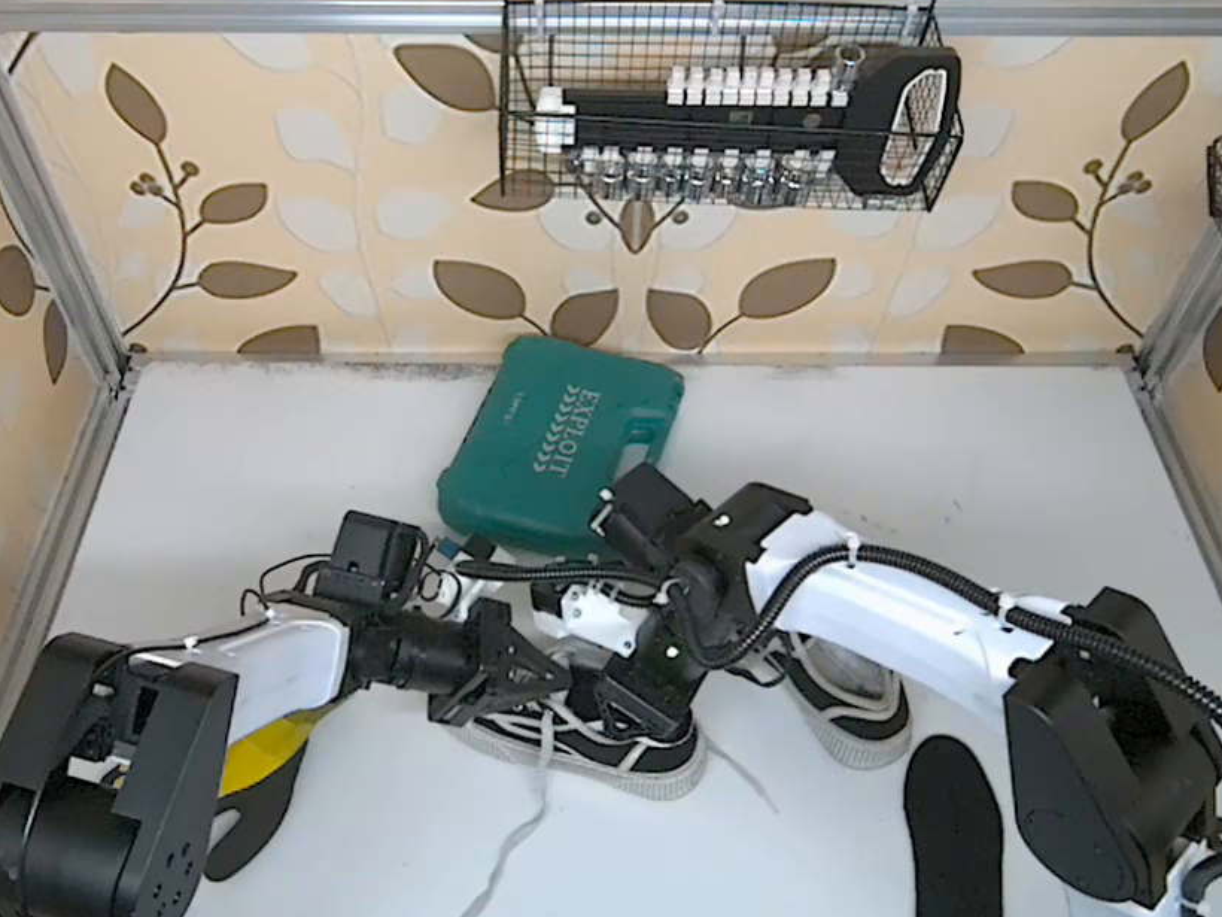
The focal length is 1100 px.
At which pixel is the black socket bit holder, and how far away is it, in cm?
(890, 120), 85.3 cm
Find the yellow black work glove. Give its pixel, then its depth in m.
(258, 777), 0.898 m
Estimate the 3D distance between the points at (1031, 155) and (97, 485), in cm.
99.2
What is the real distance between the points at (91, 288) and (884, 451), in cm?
86.9
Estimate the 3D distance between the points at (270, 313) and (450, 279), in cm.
21.1
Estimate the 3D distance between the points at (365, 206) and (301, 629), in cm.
57.1
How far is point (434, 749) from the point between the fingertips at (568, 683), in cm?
13.5
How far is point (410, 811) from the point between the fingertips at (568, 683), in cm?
17.4
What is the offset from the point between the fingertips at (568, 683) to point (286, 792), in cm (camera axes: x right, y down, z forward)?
-23.4, 9.5, 2.2
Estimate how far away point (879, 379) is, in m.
1.228
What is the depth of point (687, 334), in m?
1.246
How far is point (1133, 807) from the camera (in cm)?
51.6
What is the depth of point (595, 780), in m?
0.895
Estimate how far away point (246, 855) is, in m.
0.881
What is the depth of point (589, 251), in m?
1.147
